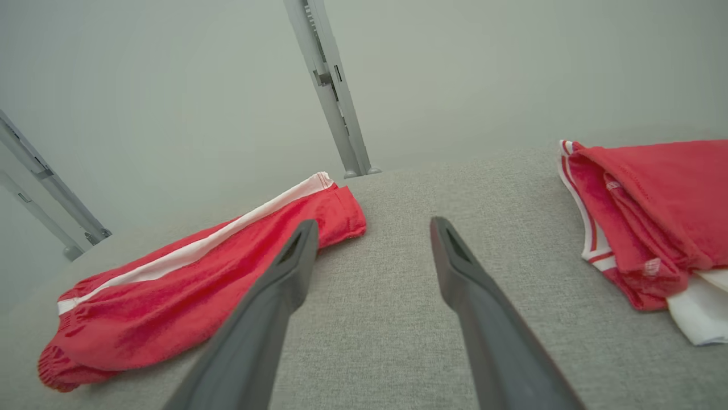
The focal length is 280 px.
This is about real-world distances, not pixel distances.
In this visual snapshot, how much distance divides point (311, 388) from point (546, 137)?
0.71 metres

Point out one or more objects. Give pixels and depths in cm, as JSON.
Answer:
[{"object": "garment", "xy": [188, 274], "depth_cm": 28.0}]

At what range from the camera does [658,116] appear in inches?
23.15

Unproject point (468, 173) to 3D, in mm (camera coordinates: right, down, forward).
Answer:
(132, -37, 355)

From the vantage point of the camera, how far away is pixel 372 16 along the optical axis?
0.56 m

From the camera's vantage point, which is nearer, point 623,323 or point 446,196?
point 623,323

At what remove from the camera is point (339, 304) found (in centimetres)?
23.2

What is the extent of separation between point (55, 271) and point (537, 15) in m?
1.53

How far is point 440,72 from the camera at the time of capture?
0.61m

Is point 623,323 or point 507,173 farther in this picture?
point 507,173

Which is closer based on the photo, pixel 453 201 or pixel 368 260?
pixel 368 260

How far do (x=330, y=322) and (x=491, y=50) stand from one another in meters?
0.61

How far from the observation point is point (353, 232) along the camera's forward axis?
0.944 feet

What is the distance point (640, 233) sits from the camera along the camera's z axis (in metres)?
0.17

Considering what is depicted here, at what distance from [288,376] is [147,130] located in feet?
2.91

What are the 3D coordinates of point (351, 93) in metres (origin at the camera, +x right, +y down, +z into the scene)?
(-0.028, -0.257, 0.655)

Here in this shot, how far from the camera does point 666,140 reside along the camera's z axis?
306 millimetres

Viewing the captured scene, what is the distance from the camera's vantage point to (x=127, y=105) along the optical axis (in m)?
0.75
